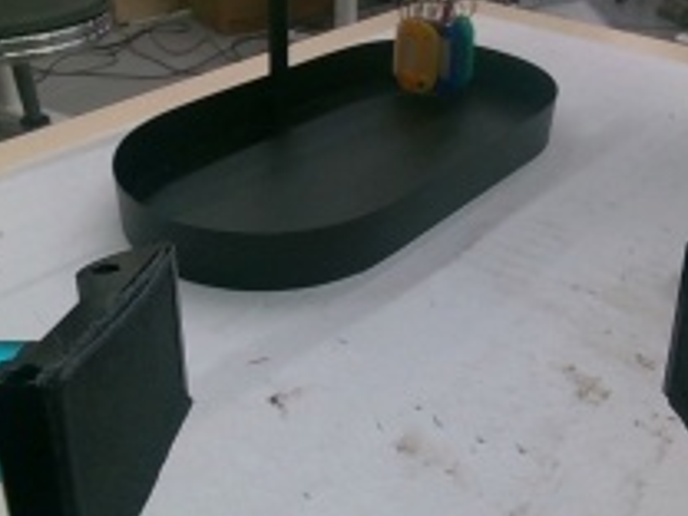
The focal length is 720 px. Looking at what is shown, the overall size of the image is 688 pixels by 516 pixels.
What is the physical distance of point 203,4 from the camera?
107.17 inches

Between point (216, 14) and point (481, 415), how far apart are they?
8.554 ft

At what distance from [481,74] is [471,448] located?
331 mm

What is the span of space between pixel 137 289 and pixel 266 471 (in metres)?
0.157

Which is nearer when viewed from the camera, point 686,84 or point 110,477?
point 110,477

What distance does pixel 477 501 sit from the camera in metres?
0.224

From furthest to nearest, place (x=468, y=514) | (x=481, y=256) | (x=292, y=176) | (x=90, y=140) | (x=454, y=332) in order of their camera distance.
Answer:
(x=90, y=140)
(x=292, y=176)
(x=481, y=256)
(x=454, y=332)
(x=468, y=514)

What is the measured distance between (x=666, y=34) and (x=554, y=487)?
9.749 feet

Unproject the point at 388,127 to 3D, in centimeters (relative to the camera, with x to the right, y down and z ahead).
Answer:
(2.9, -8.3, 46.2)

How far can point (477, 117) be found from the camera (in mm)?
480

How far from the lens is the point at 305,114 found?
1.548 feet

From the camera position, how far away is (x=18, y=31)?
1.037 m

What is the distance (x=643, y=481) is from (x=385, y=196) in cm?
20.3

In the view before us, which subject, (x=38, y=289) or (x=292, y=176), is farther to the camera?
(x=292, y=176)

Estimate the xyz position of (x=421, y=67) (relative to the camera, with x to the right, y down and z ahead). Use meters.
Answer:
(0.051, -0.124, 0.473)

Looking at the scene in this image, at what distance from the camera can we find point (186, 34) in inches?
104.27

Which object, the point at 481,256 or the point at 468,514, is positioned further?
the point at 481,256

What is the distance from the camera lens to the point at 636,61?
0.581 meters

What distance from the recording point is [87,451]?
75 mm

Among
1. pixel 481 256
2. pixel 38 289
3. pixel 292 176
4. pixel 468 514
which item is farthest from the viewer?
pixel 292 176

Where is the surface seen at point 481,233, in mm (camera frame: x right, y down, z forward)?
(69, -12, 359)

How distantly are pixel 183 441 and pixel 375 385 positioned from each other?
72 mm

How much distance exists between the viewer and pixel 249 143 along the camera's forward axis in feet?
1.428
